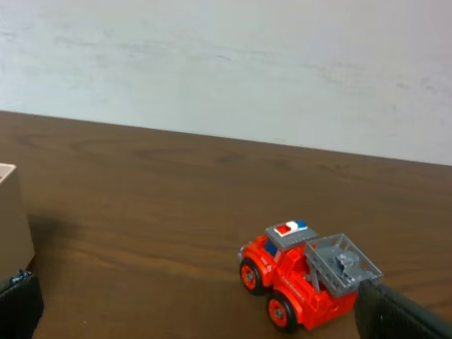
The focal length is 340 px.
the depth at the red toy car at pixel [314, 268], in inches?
Around 9.8 inches

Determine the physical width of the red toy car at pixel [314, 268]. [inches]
Around 3.3 inches

